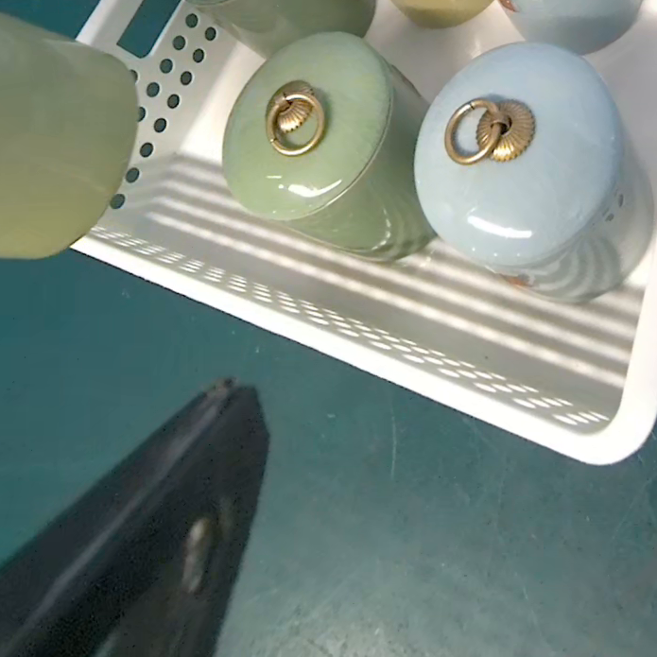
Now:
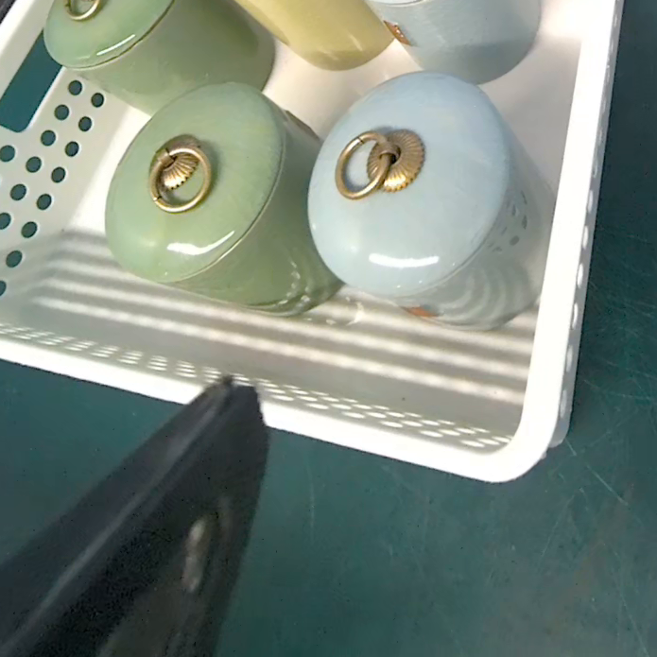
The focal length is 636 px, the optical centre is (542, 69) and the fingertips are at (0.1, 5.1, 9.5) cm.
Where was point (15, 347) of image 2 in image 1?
[132, 259]
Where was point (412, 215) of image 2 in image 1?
[520, 187]
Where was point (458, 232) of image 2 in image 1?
[563, 209]
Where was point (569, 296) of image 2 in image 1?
out of view
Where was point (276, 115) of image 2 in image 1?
[385, 70]
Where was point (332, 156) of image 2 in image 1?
[441, 118]
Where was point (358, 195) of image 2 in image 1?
[467, 161]
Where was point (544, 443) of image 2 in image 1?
[642, 435]
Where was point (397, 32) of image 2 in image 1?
out of view
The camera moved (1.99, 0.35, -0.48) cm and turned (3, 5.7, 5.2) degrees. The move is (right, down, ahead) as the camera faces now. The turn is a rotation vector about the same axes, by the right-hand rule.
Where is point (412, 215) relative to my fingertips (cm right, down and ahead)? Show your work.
Match in image 1: (520, 187)
Lens distortion: small
With the camera's turn undone = (520, 187) rotated by (-3, -5.7, -5.2) degrees = (468, 227)
Disparity in x = 468 - 412 = 56 px
Pixels from centre = 468 - 542 = -74 px
Depth = (focal length · move right - pixels from centre · move ahead) / disparity = (636 · 1.99 - (-74) · (-0.48)) / 56 = (1265.64 - 35.52) / 56 = 1230.12 / 56 = 22.0 cm
Right of the camera ≈ -4.5 cm
Down from the camera ≈ 4.7 cm
Offset = (right, down, depth) - fingertips = (-4.5, 4.7, 22.0) - (0.1, 5.1, 9.5) = (-4.6, -0.4, 12.5) cm
Would the fingertips close on that exact spot? no
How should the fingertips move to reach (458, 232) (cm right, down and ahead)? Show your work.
Match in image 1: (563, 209)
Lens distortion: small
With the camera's turn undone = (563, 209) rotated by (-3, -5.7, -5.2) degrees = (514, 245)
Disparity in x = 514 - 458 = 56 px
Pixels from centre = 514 - 542 = -28 px
Depth = (focal length · move right - pixels from centre · move ahead) / disparity = (636 · 1.99 - (-28) · (-0.48)) / 56 = (1265.64 - 13.44) / 56 = 1252.2 / 56 = 22.4 cm
Right of the camera ≈ -3.0 cm
Down from the camera ≈ 5.4 cm
Offset = (right, down, depth) - fingertips = (-3.0, 5.4, 22.4) - (0.1, 5.1, 9.5) = (-3.1, 0.3, 12.9) cm
Would the fingertips close on that exact spot? no
